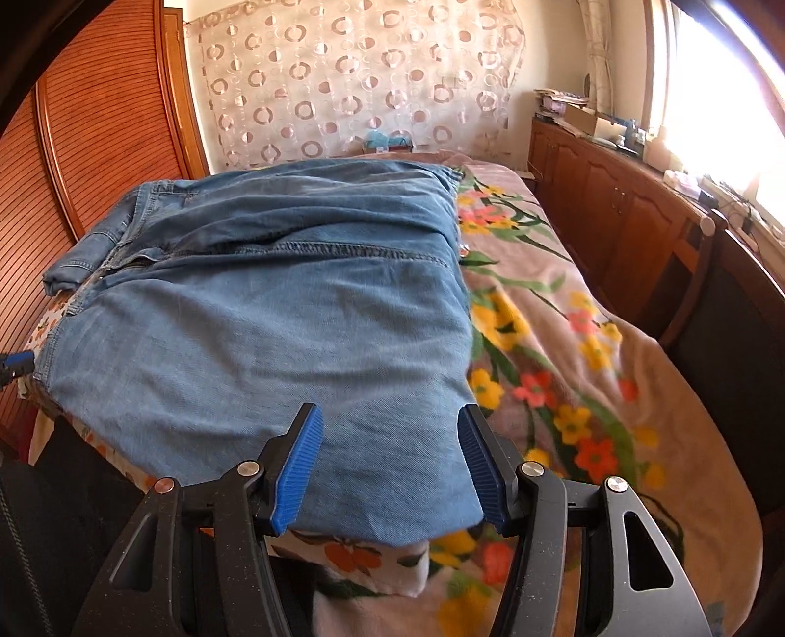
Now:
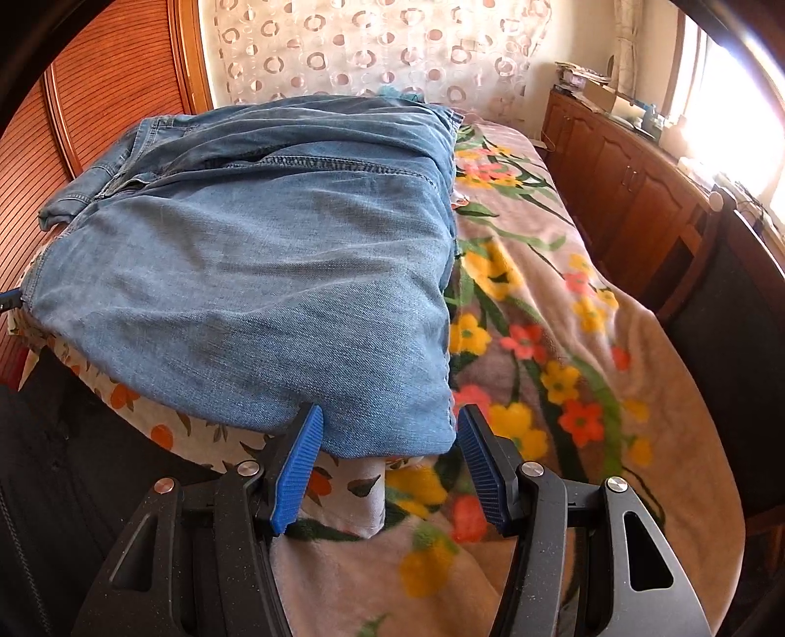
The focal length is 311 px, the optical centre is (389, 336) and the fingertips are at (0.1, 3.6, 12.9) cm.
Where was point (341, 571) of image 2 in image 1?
[382, 623]
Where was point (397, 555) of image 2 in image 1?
[434, 604]
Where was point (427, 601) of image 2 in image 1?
out of view
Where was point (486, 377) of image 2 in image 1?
[502, 429]
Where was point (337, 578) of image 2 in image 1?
[379, 630]
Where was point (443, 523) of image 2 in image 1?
[475, 570]
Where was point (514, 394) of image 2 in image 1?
[530, 441]
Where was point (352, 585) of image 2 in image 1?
[392, 634]
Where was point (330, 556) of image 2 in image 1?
[371, 611]
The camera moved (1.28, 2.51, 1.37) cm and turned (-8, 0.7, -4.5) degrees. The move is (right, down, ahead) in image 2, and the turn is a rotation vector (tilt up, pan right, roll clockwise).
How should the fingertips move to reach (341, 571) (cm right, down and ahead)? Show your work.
Same point in image 1: (382, 623)
Lens distortion: too large to triangulate
Estimated depth ≈ 21.5 cm
Right of the camera ≈ -4.3 cm
Down from the camera ≈ 20.9 cm
From the fingertips = (right, down, depth) − fingertips = (-4.3, 20.9, 21.5) − (0.1, 3.6, 12.9) = (-4.4, 17.3, 8.6) cm
Is that point where the fingertips would close? no
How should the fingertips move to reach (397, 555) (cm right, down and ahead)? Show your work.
Same point in image 1: (434, 604)
Lens distortion: too large to triangulate
Estimated depth ≈ 22.3 cm
Right of the camera ≈ 0.7 cm
Down from the camera ≈ 19.3 cm
From the fingertips = (right, down, depth) − fingertips = (0.7, 19.3, 22.3) − (0.1, 3.6, 12.9) = (0.6, 15.7, 9.4) cm
Is that point where the fingertips would close? no
